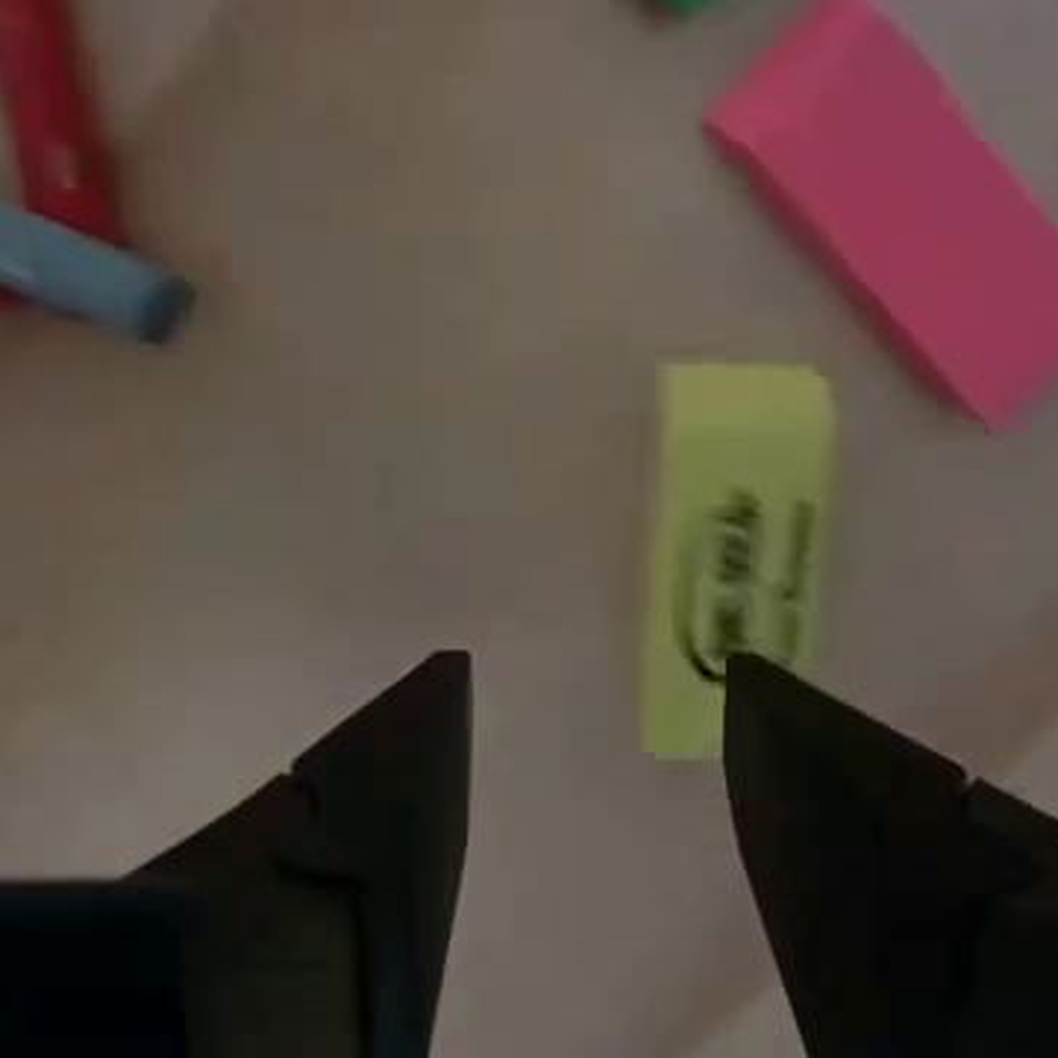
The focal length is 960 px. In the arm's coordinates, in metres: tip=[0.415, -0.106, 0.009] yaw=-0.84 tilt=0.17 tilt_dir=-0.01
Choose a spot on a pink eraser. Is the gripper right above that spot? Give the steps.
Pink eraser: at (844, 130)
Spot straight below the gripper: (585, 658)
Error right in the picture ≈ 0.028 m
Error up in the picture ≈ 0.064 m
Picture right, in the arm's axes = (cos(yaw), sin(yaw)) = (cos(-0.84), sin(-0.84)) = (0.667, -0.745)
Picture up, in the arm's axes = (-sin(yaw), cos(yaw)) = (0.745, 0.667)
Move = error right × picture right + error up × picture up = 0.028 × (0.667, -0.745) + 0.064 × (0.745, 0.667) = (0.066, 0.022) m
Target = tip + move = (0.415, -0.106) + (0.066, 0.022) = (0.481, -0.084) m
Length of the move = √(0.066² + 0.022²) = 0.070 m
Lined up (within 0.02 m)? 0.070 ≥ 0.02, so no
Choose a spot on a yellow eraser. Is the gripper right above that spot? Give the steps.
Yellow eraser: at (745, 415)
Spot straight below the gripper: (585, 658)
Error right in the picture ≈ 0.019 m
Error up in the picture ≈ 0.031 m
Picture right, in the arm's axes = (cos(yaw), sin(yaw)) = (cos(-0.84), sin(-0.84)) = (0.667, -0.745)
Picture up, in the arm's axes = (-sin(yaw), cos(yaw)) = (0.745, 0.667)
Move = error right × picture right + error up × picture up = 0.019 × (0.667, -0.745) + 0.031 × (0.745, 0.667) = (0.036, 0.007) m
Target = tip + move = (0.415, -0.106) + (0.036, 0.007) = (0.451, -0.099) m
Length of the move = √(0.036² + 0.007²) = 0.037 m
Lined up (within 0.02 m)? 0.037 ≥ 0.02, so no
